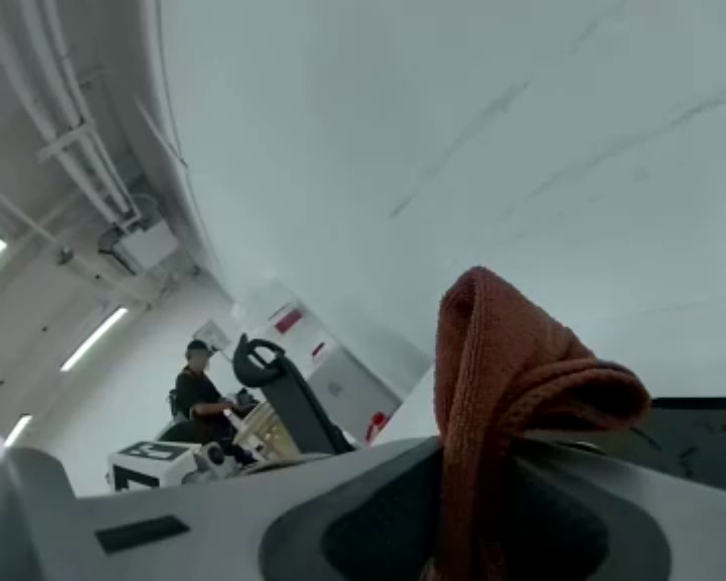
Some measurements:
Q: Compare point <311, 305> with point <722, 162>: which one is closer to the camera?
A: point <722, 162>
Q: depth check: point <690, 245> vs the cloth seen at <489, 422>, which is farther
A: point <690, 245>
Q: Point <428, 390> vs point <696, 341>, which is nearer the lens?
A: point <696, 341>
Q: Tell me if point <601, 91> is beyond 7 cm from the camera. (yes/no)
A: yes
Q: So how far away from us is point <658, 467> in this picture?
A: 10.0 cm
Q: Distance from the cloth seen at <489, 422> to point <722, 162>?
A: 30.0 cm
